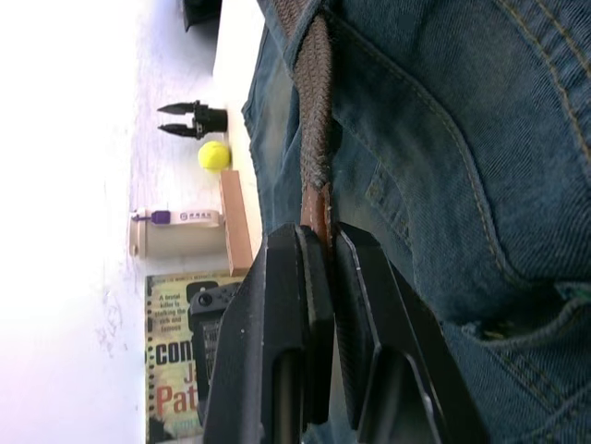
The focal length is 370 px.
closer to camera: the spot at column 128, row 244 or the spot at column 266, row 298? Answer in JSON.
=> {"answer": "spot at column 266, row 298"}
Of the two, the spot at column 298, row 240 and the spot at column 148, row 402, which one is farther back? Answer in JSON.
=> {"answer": "spot at column 148, row 402"}
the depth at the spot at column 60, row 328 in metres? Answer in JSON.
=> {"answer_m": 0.604}
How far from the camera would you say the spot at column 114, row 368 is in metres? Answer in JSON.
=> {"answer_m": 0.590}
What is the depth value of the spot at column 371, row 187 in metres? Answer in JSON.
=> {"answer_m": 0.224}
